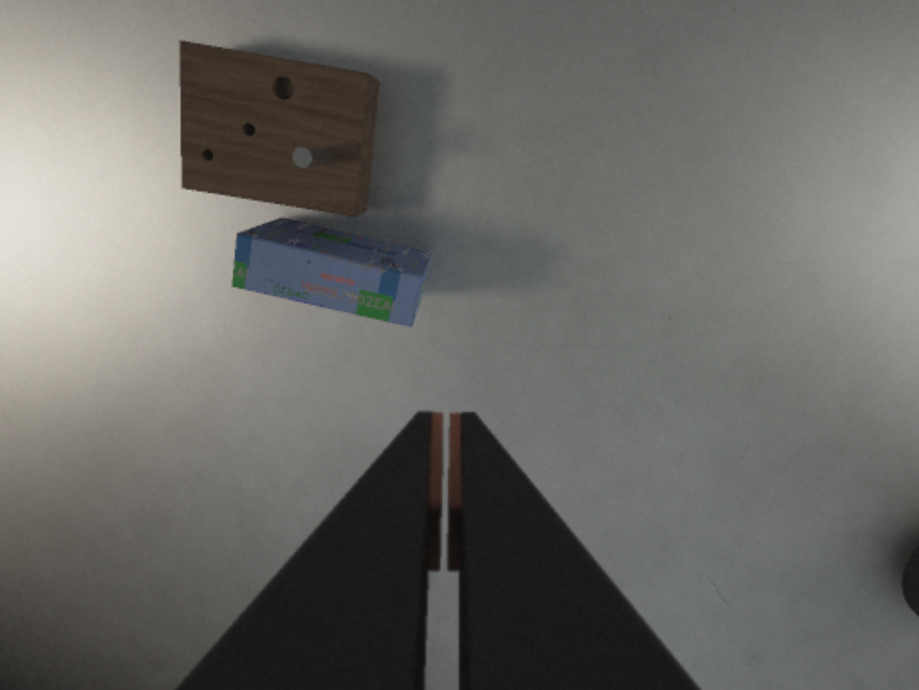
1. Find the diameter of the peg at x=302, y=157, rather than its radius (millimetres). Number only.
7
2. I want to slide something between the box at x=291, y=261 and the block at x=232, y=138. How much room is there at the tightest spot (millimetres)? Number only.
10
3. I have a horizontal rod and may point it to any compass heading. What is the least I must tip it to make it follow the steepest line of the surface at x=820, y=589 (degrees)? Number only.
0
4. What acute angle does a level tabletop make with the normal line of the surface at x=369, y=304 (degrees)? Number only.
90
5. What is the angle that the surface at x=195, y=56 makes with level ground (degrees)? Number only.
0
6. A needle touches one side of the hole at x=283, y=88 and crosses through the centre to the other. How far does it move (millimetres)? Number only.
9
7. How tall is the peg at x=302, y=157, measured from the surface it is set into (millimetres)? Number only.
29
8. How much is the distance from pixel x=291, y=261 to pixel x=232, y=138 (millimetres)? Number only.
62
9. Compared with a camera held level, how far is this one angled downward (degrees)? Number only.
70
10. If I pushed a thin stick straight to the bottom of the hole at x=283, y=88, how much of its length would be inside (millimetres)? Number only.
5
